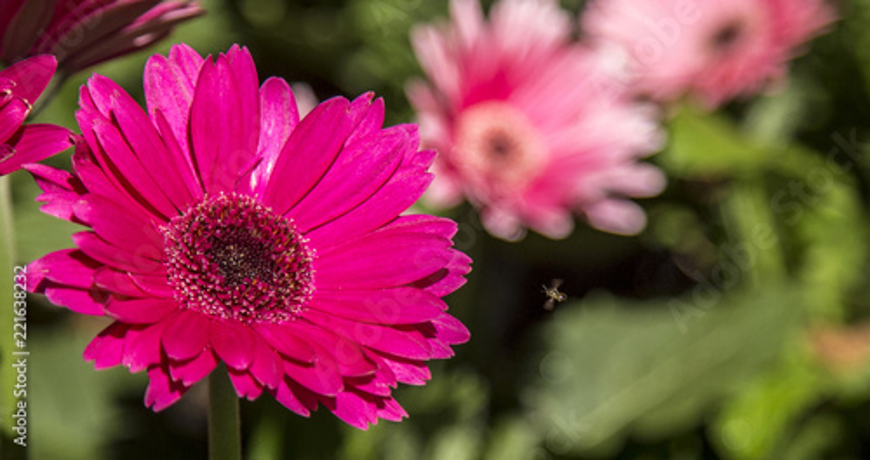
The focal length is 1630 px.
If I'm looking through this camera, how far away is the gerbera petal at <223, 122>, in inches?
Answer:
12.8 inches
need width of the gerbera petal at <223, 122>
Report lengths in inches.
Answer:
0.5 inches
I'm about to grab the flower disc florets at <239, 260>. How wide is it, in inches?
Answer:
1.4 inches
